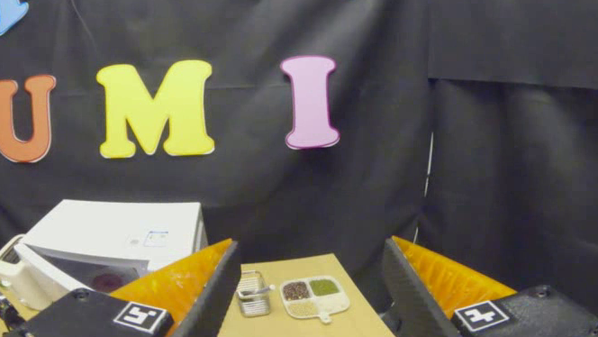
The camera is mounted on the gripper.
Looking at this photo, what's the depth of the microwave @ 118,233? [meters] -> Around 0.512 m.
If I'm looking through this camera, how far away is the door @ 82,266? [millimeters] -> Around 452 mm.
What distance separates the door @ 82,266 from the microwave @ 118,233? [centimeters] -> Around 12.8 cm.
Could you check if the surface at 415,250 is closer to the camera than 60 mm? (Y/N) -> N.
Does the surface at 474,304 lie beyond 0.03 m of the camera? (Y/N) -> Y.
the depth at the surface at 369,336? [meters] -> Around 0.531 m.
